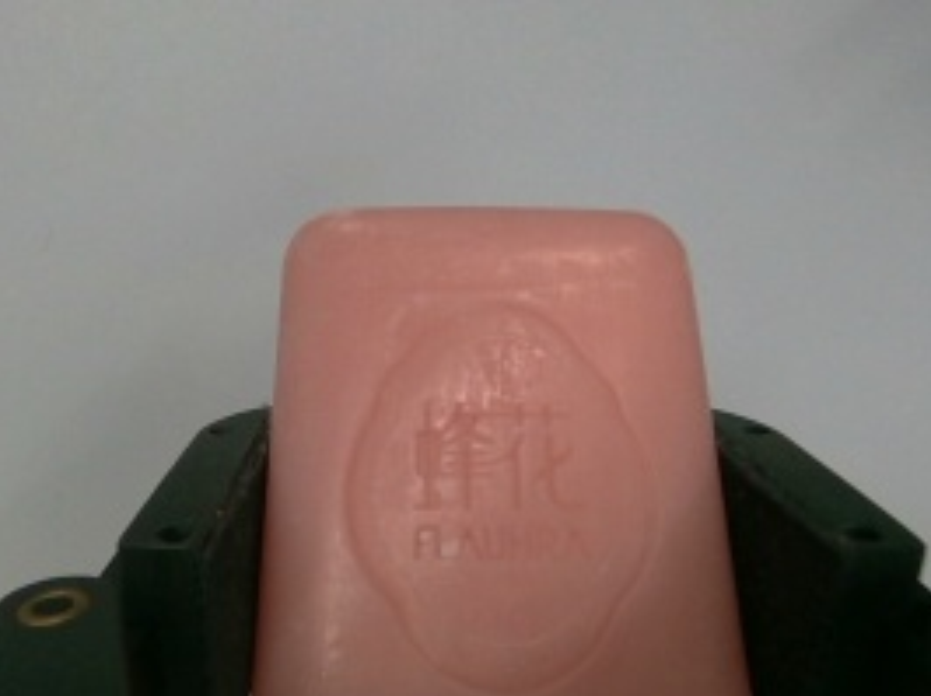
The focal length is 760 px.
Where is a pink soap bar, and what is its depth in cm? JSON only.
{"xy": [505, 690], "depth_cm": 6.8}
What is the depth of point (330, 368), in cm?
7.8
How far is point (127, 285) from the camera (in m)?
0.196
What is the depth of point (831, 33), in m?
0.238
